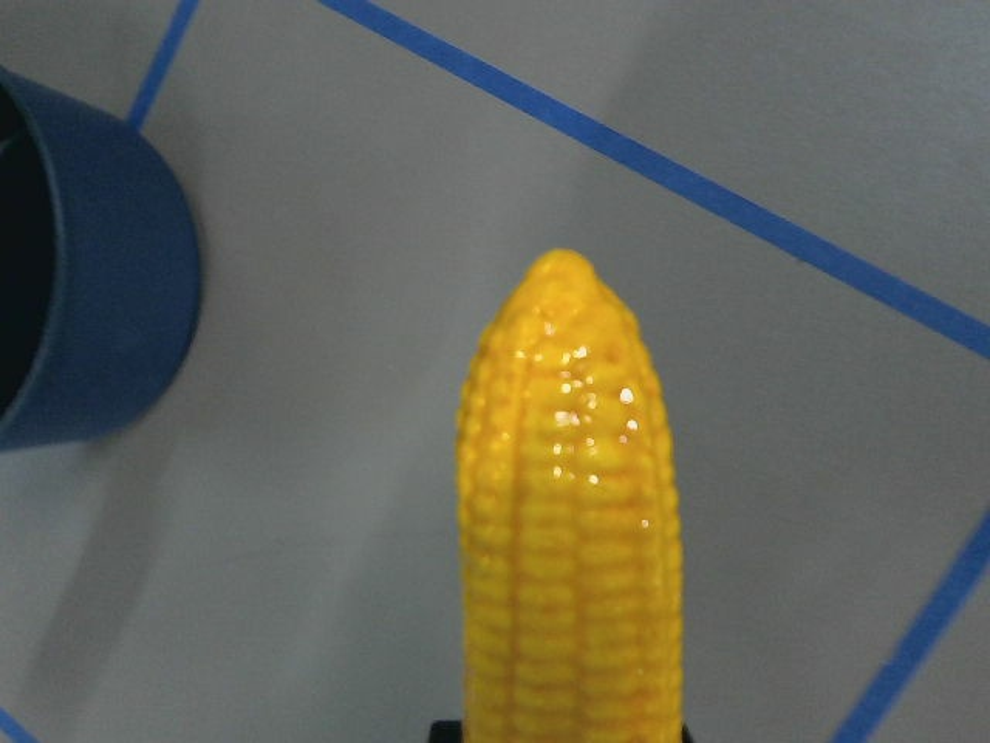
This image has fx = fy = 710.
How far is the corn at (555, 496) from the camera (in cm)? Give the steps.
Physical span ≈ 3.9 cm
Edge pixels: (459, 499), (676, 494)
Span in pixels = √((676 - 459)² + (499 - 494)²) = 217 px
Distance from the camera = focal length · physical span / span in pixels = 710 · 3.9 / 217 = 12.8 cm
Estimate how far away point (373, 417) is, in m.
0.315
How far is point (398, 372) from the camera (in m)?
0.311
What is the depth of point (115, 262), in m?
0.278
